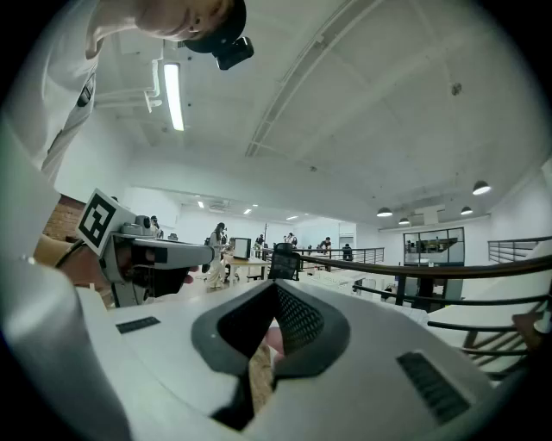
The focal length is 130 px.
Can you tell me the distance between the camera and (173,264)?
5.06 inches

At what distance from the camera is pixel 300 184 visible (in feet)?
12.44

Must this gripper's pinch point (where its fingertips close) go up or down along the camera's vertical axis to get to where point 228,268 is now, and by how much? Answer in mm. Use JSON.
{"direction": "down", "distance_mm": 1412}

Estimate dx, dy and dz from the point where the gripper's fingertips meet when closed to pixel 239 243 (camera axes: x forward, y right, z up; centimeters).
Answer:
(256.2, -80.0, -49.7)

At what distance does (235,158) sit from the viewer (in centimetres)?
305.7

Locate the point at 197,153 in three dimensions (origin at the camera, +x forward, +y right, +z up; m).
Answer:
(2.672, -1.952, 1.562)

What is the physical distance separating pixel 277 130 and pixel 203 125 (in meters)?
1.59

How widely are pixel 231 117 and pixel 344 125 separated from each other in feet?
7.48

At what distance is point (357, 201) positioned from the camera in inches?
192.13

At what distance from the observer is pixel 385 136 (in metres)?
2.15

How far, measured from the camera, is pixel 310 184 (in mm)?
3945

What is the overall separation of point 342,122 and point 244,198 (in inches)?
109.51

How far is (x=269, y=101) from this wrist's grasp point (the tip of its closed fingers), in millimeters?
2556

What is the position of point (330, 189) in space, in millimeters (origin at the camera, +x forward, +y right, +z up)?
(4277, 1874, 972)

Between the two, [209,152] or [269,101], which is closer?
[269,101]

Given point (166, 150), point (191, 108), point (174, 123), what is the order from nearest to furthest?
point (174, 123) → point (191, 108) → point (166, 150)

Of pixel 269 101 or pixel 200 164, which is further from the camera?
pixel 200 164

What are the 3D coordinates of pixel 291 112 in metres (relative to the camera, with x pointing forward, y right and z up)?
(2.038, 0.279, 1.992)

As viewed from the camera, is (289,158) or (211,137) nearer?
(211,137)

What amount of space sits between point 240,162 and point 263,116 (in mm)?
1377

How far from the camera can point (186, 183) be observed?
8.397 feet

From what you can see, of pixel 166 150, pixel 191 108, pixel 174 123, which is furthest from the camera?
pixel 166 150

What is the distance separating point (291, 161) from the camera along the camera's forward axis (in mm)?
3588

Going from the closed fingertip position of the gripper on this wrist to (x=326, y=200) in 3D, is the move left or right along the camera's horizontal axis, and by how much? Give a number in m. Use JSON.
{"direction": "right", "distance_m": 1.674}

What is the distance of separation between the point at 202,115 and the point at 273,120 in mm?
1408

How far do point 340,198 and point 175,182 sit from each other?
16.563 ft

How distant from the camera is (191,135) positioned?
7.722 ft
